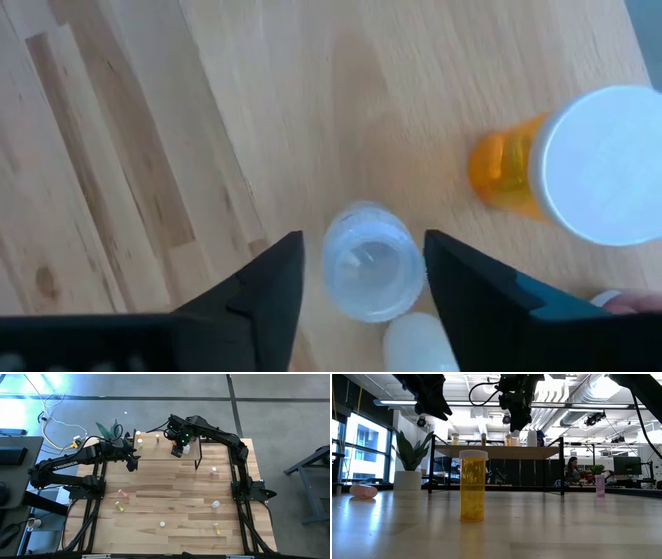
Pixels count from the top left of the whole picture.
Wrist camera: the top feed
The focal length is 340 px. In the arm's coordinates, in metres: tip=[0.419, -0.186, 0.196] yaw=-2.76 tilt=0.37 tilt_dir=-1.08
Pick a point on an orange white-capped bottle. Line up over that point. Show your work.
Orange white-capped bottle: pixel (579, 169)
Spot straight below the gripper: (369, 243)
Error right in the image ≈ 0.059 m
Error up in the image ≈ 0.024 m
Image right, in the arm's axes = (cos(yaw), sin(yaw)) = (cos(-2.76), sin(-2.76)) = (-0.928, -0.372)
Image up, in the arm's axes = (-sin(yaw), cos(yaw)) = (0.372, -0.928)
Move = error right * image right + error up * image up = 0.059 * (-0.928, -0.372) + 0.024 * (0.372, -0.928) = (-0.046, -0.044) m
Goal = tip + move = (0.419, -0.186) + (-0.046, -0.044) = (0.373, -0.230) m
Length of the move = sqrt((-0.046)^2 + (-0.044)^2) = 0.064 m
Lined up before moving (within 0.02 m)? 0.064 >= 0.02, so no
